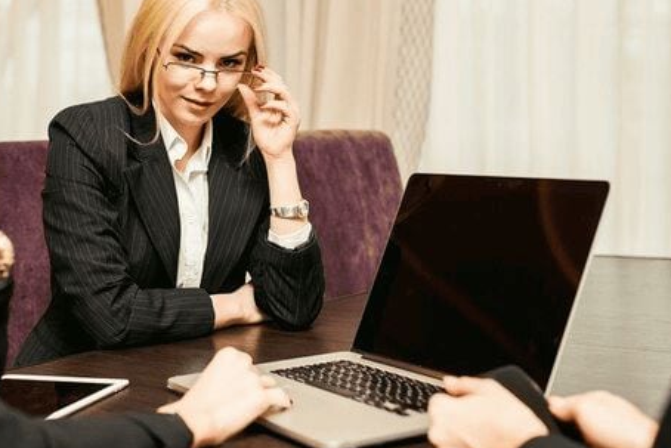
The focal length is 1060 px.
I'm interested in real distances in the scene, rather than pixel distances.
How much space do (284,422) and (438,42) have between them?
7.17ft

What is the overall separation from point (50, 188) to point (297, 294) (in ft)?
1.62

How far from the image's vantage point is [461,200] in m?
1.51

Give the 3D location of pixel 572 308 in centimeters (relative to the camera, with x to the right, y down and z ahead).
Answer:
(28, 10, 129)

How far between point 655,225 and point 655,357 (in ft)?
2.20

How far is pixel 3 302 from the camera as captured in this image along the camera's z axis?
1.24 meters

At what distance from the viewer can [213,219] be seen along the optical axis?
2073mm

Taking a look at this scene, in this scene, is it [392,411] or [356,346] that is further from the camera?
[356,346]

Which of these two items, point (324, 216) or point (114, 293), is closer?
point (114, 293)

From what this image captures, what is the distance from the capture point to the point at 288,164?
6.71 ft

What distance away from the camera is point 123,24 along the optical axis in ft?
12.2

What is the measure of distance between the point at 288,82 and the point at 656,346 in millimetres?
1584

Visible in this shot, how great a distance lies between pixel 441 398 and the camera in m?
1.08

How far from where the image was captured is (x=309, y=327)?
1.88 m

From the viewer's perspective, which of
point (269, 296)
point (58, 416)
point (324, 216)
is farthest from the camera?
point (324, 216)

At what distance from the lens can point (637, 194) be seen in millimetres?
2902

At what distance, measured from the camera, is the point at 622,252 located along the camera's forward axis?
9.61 feet

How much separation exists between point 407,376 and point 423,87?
1895 mm

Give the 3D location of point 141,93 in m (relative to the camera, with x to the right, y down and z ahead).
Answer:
(-0.39, -0.26, 2.11)

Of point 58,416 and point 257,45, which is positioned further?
point 257,45

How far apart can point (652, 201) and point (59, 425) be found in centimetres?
220

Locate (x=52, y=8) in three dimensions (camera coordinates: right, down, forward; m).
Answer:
(-1.09, -0.84, 3.99)

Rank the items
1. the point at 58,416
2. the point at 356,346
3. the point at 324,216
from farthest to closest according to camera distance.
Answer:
the point at 324,216 > the point at 356,346 > the point at 58,416
